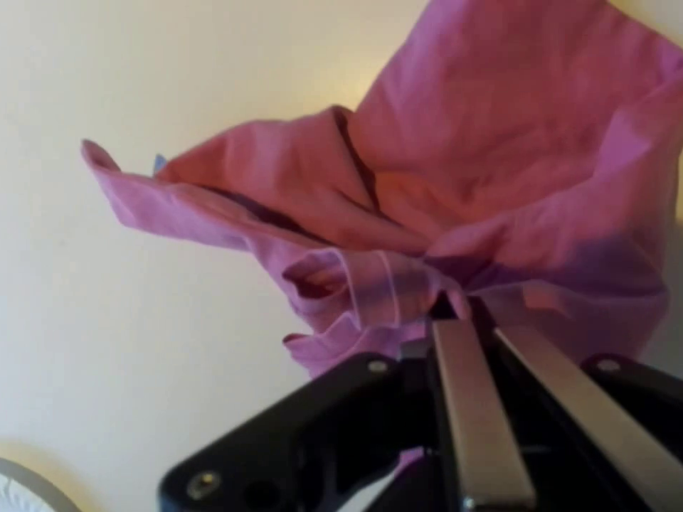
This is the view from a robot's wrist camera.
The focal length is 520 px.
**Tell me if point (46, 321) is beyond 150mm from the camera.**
yes

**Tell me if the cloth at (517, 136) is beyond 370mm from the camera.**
no

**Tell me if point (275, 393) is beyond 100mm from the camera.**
yes

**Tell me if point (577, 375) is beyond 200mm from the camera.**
no

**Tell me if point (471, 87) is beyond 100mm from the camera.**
yes

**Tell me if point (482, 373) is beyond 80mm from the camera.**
yes

